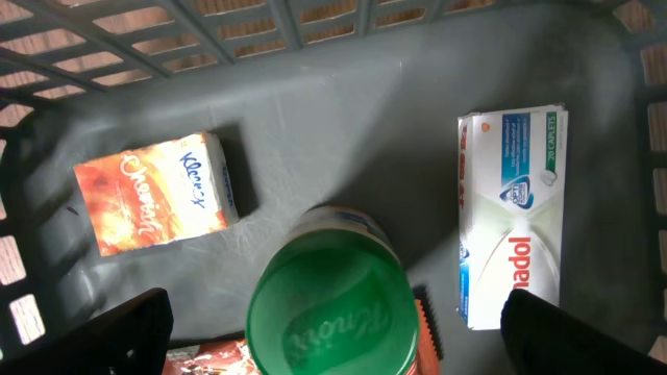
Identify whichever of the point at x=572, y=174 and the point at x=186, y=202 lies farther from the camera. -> point at x=572, y=174
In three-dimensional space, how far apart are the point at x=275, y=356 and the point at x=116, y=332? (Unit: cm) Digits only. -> 4.5
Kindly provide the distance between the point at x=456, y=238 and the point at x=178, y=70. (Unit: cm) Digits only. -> 18.5
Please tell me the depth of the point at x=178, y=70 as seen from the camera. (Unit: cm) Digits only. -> 17.8
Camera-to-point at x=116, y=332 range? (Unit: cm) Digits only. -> 7.2
